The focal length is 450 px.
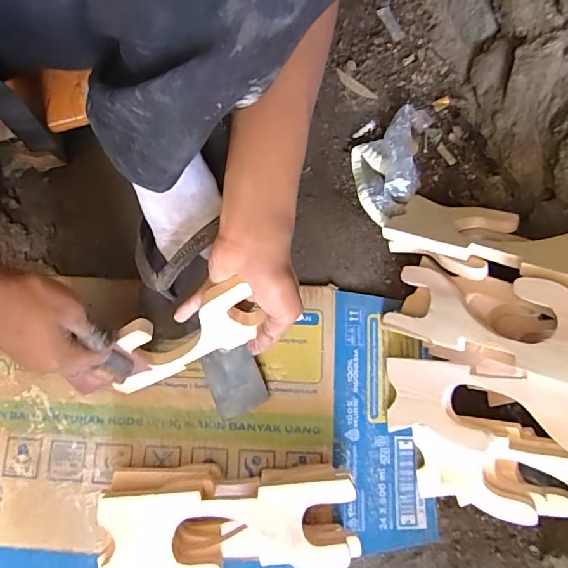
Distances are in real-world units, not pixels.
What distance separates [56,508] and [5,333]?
0.23 meters

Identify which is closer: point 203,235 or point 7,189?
point 203,235

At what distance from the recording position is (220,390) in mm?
472

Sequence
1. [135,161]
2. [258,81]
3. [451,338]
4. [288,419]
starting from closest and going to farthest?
[258,81]
[135,161]
[451,338]
[288,419]

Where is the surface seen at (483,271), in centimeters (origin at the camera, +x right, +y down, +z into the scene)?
(18.9, -1.6, 44.0)

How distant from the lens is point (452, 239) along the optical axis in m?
0.46

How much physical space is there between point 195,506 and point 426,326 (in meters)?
0.27

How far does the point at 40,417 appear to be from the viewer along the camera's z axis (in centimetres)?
48.7

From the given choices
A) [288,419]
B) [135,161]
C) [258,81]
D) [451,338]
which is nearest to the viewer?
[258,81]

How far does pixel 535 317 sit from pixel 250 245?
0.29 meters

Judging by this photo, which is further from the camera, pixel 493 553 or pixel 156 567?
pixel 493 553

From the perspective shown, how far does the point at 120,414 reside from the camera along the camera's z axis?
19.19 inches

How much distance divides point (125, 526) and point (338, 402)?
229 millimetres

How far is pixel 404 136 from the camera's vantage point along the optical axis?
51.0 cm

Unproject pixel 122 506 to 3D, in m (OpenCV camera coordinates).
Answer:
(-0.147, 0.195, 0.429)

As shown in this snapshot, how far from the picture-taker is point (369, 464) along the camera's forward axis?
1.637 feet

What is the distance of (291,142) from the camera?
0.32 metres

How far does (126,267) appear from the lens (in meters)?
0.51

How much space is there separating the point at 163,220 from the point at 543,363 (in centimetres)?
36.4

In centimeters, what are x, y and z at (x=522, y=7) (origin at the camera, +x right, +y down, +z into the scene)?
(24.6, -28.7, 44.3)

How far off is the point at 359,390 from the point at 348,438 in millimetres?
50

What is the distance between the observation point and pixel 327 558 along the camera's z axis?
43.3 centimetres
